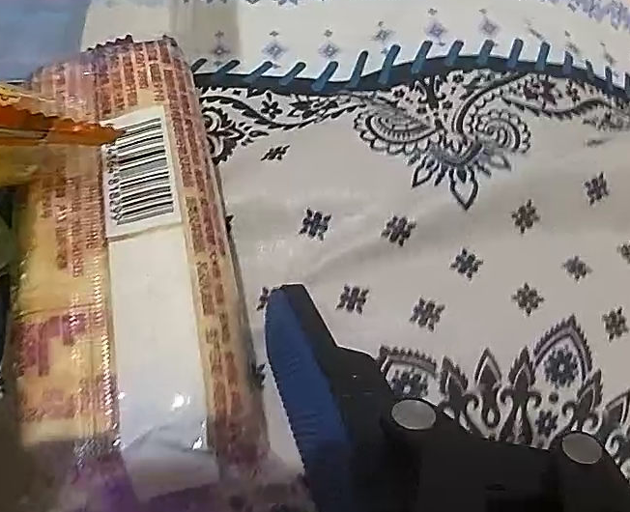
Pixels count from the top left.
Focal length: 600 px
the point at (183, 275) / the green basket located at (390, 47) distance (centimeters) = green basket not found
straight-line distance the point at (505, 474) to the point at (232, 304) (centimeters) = 5.7
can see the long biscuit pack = yes
